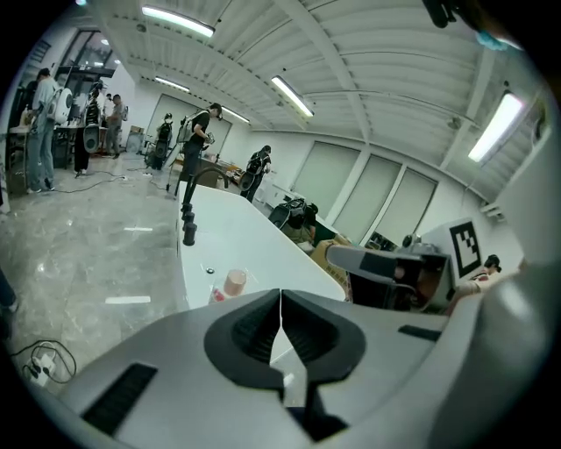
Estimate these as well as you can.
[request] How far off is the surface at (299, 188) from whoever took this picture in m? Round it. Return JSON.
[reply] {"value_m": 4.1}
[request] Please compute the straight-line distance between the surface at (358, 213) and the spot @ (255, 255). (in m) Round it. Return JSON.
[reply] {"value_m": 3.1}
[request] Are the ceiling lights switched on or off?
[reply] The ceiling lights are switched on.
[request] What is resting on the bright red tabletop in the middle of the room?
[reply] The tabletop is white, not red; a small bottle-like item is on it.
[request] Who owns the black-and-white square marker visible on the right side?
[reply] The photo does not show who owns the marker.
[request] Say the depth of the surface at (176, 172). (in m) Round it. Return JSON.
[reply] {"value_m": 3.3}
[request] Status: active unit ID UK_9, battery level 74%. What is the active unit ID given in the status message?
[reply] UK_9
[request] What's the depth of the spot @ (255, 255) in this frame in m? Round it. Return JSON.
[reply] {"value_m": 0.6}
